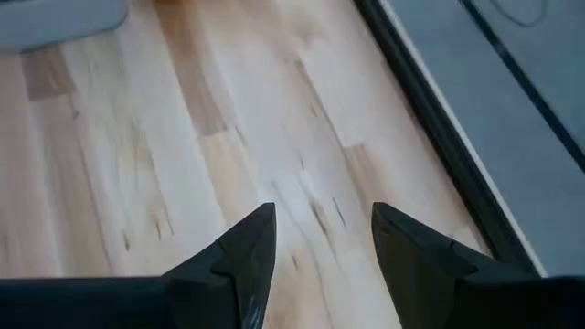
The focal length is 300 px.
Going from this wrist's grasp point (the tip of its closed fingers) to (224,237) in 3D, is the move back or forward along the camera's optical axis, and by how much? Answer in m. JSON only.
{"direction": "back", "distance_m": 0.034}

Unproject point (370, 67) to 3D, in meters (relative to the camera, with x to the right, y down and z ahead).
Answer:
(0.084, -0.113, 0.334)

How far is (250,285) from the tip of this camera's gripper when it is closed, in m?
0.046

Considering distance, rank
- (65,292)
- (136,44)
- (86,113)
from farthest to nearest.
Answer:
(136,44), (86,113), (65,292)

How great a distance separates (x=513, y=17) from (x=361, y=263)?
82.83 inches

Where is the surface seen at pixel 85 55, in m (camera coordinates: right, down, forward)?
(-0.211, -0.111, 0.292)

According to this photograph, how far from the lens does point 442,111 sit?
0.307 m

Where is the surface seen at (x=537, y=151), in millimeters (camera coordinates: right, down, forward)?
(1181, -75, 1431)

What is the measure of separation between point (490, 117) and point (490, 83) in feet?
0.670

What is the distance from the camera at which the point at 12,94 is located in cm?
26.9

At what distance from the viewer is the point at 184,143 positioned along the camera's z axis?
0.911 ft

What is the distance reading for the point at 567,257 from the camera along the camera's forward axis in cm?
127.2

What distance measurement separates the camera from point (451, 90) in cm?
148.3

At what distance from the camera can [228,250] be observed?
0.222 feet

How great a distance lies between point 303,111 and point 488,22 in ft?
6.236

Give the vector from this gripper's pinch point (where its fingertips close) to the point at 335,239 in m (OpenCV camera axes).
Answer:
(0.024, 0.048, 0.160)

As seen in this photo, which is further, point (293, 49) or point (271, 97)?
point (293, 49)

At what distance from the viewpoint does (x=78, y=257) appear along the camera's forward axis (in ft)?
0.774

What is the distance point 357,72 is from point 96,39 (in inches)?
10.87

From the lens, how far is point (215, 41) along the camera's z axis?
1.040 ft

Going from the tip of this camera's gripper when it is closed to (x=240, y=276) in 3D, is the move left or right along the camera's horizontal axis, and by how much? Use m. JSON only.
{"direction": "left", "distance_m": 0.022}

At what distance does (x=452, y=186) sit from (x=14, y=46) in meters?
0.455

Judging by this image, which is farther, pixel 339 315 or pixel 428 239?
pixel 339 315

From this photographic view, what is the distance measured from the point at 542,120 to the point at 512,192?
1.543ft

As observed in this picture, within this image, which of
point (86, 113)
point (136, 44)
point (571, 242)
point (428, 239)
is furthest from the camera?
point (571, 242)

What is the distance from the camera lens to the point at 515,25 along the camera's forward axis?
168.6 centimetres

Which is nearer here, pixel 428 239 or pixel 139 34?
pixel 428 239
